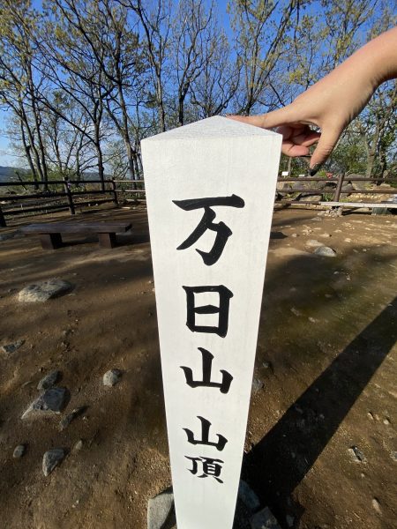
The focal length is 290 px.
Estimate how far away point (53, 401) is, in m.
2.188
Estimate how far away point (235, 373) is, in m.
1.401
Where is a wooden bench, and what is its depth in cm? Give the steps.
Location: (76, 227)
Endpoints: (21, 232), (131, 227)
Span in pixels = √((131 − 21)² + (232 − 227)²) = 110 px
Real span ≈ 178.6 cm
Distance = focal length × real span / span in pixels = 290 × 178.6 / 110 = 470.9 cm
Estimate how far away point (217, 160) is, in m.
1.188
